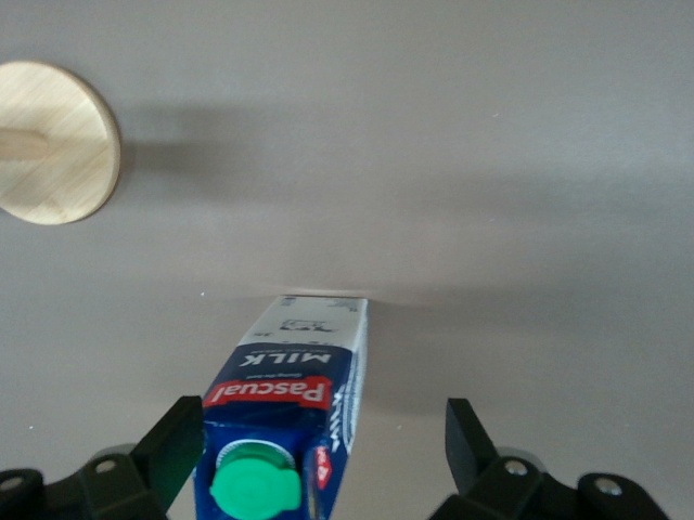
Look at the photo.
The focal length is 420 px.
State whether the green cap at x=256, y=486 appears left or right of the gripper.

left

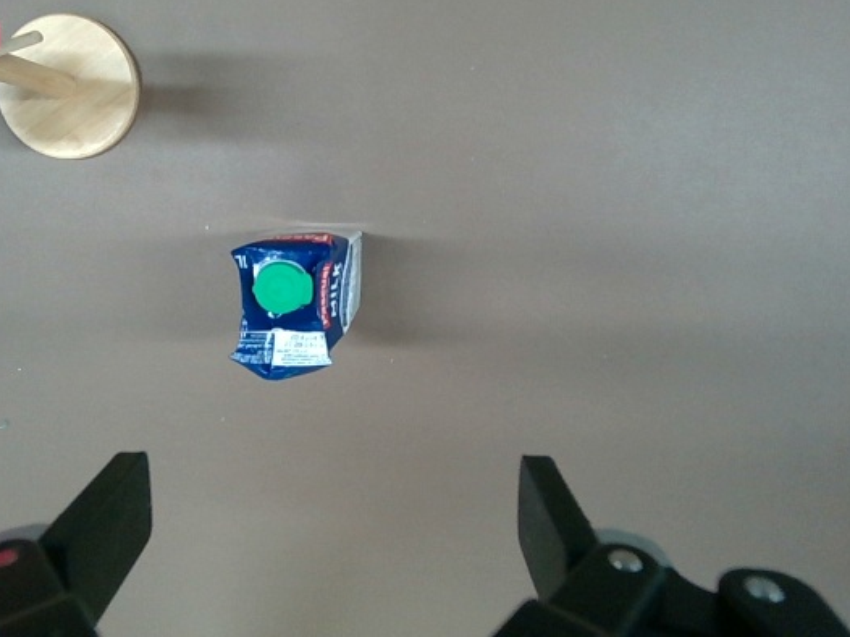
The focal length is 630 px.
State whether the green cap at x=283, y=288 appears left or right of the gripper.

left

